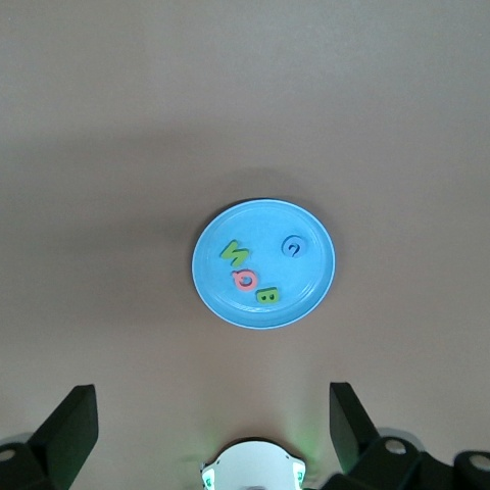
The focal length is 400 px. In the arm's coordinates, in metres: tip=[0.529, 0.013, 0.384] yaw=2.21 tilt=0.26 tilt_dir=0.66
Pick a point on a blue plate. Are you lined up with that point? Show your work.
Blue plate: at (262, 262)
Spot straight below the gripper: (226, 183)
Gap right in the picture ≈ 0.051 m
Gap up in the picture ≈ -0.116 m
Picture right, in the arm's axes = (cos(yaw), sin(yaw)) = (cos(2.21), sin(2.21)) = (-0.597, 0.803)
Picture up, in the arm's axes = (-sin(yaw), cos(yaw)) = (-0.803, -0.597)
Move = gap right × picture right + gap up × picture up = 0.051 × (-0.597, 0.803) + (-0.116) × (-0.803, -0.597) = (0.063, 0.110) m
Goal = tip + move = (0.529, 0.013) + (0.063, 0.110) = (0.592, 0.123) m
Length of the move = √(0.063² + 0.110²) = 0.127 m
Lined up (within 0.02 m)? 0.127 ≥ 0.02, so no
